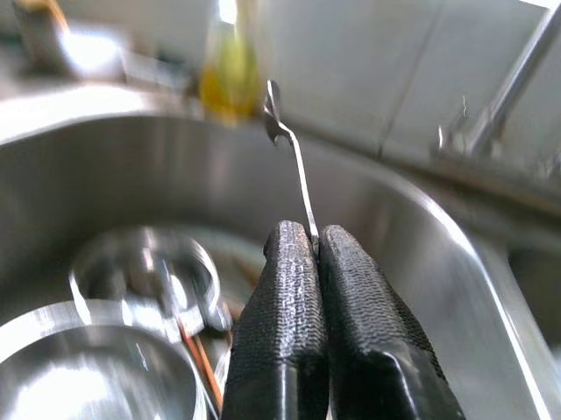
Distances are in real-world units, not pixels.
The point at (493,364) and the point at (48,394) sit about 0.333 meters from each other.
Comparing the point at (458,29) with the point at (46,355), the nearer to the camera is the point at (46,355).
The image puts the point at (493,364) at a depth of 0.259 meters.
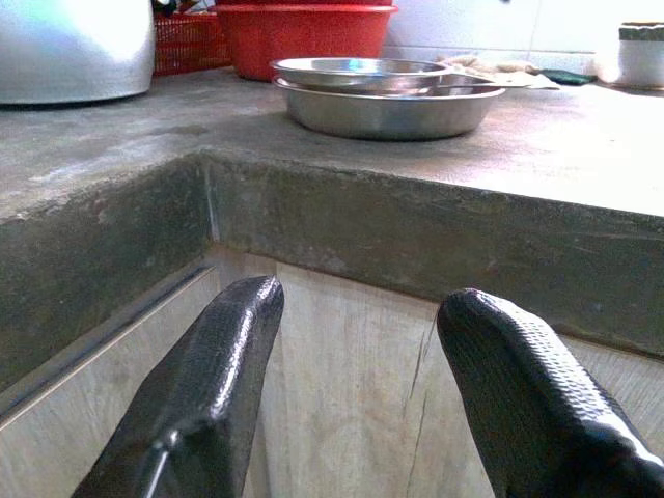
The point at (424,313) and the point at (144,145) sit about 0.224 meters from each other.
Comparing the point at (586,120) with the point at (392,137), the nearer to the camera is the point at (392,137).
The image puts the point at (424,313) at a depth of 0.291 meters.
